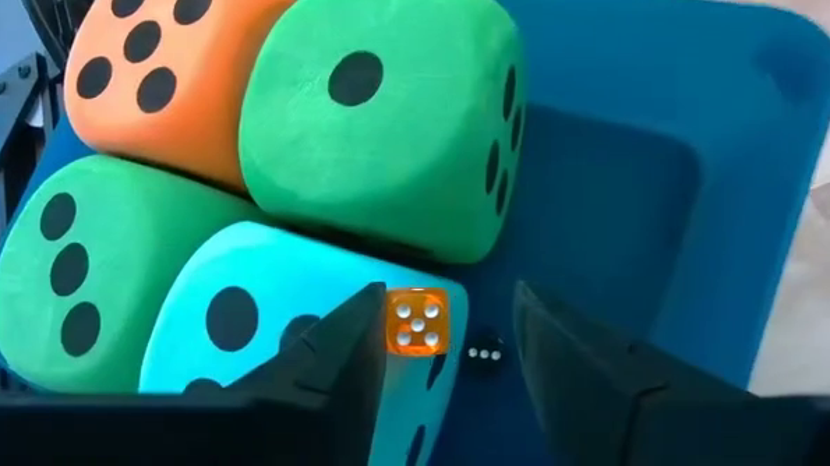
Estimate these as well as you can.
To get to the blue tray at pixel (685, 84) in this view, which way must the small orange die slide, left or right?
Right
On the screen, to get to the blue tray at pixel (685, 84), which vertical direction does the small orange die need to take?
Up
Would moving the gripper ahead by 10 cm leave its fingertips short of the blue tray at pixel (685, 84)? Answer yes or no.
No
